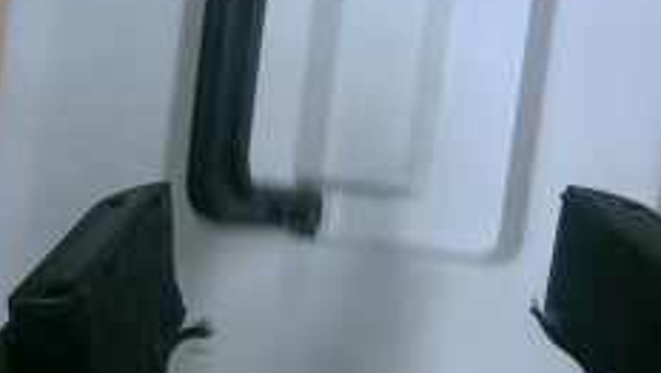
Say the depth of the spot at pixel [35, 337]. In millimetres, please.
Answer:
From the viewpoint of this photo, the spot at pixel [35, 337] is 67 mm away.
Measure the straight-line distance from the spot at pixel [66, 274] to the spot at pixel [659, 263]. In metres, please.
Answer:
The straight-line distance between the spot at pixel [66, 274] and the spot at pixel [659, 263] is 0.073 m.
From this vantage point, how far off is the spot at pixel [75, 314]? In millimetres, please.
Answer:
The spot at pixel [75, 314] has a depth from the camera of 67 mm.
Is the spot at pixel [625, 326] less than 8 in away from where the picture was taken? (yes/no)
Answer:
yes
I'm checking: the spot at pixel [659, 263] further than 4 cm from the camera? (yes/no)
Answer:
yes
